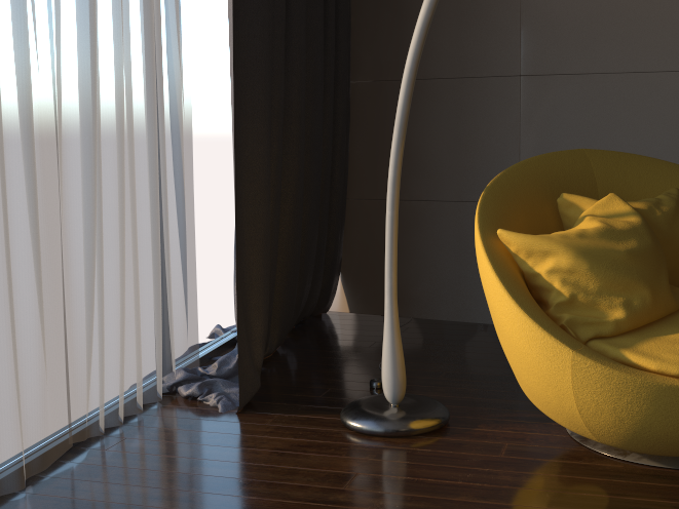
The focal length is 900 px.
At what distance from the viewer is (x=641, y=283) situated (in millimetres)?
2853

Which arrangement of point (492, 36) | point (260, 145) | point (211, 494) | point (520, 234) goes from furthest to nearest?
1. point (492, 36)
2. point (260, 145)
3. point (520, 234)
4. point (211, 494)

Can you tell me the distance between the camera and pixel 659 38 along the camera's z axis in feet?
15.1

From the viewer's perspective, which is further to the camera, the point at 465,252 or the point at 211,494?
the point at 465,252

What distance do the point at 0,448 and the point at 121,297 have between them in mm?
771

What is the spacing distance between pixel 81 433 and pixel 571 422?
1.63 meters

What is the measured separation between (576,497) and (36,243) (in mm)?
1770

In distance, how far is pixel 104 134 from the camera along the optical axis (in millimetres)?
3281

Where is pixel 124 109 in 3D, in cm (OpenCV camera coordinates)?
(-79, -54, 341)

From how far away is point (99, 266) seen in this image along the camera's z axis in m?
3.22

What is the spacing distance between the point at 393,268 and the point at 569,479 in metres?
1.00

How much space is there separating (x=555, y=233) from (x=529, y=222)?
236 millimetres

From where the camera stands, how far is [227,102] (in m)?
4.63

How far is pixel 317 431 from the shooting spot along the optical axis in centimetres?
328

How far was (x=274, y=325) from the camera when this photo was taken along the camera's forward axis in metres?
4.38

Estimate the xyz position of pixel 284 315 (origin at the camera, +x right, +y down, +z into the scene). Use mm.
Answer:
(-265, 294, 4404)

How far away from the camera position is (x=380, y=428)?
3.18 m

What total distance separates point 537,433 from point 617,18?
251 centimetres

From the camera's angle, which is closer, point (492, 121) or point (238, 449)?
point (238, 449)

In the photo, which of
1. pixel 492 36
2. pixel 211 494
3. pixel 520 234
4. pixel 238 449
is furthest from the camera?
pixel 492 36

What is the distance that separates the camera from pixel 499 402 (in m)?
3.57

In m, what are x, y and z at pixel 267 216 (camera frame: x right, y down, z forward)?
(-0.29, -0.16, 3.74)

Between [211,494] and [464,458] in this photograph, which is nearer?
[211,494]
